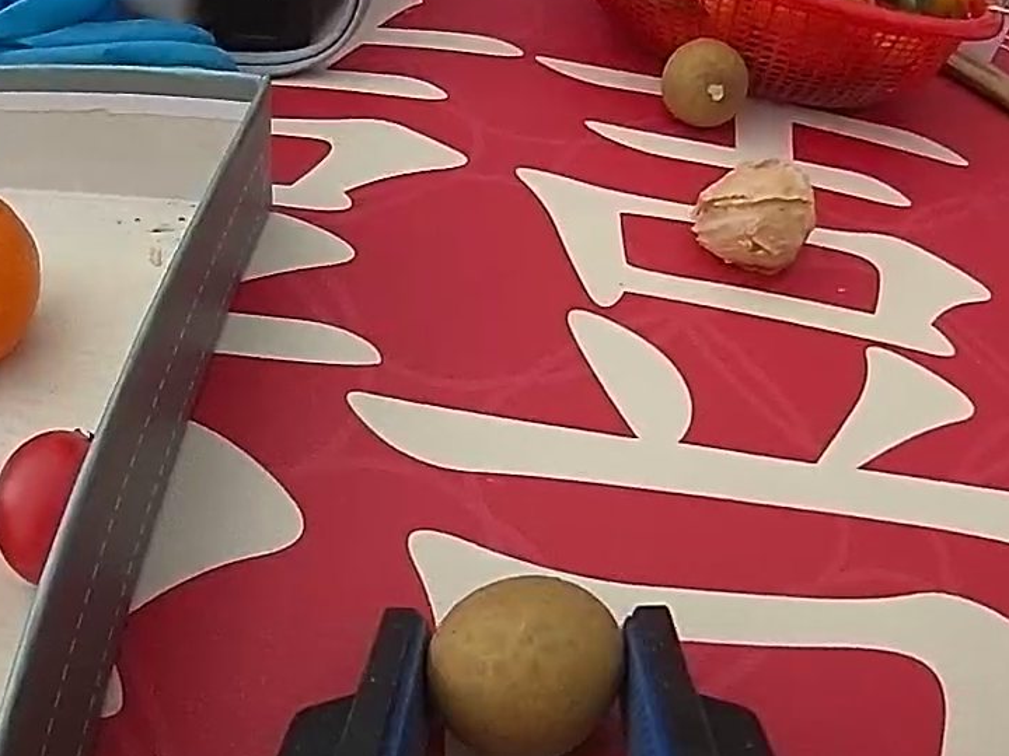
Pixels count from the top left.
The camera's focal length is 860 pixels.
Camera directions only: what left/right, up/down and forward/back move takes the kiwi @ <523, 661> to the tray @ <94, 156>? (Unit: centimetres)
Left: 10.2 centimeters, up: 9.3 centimeters, forward: 7.6 centimeters.

Does the kiwi measure more than 1 centimeter in width?
Yes.

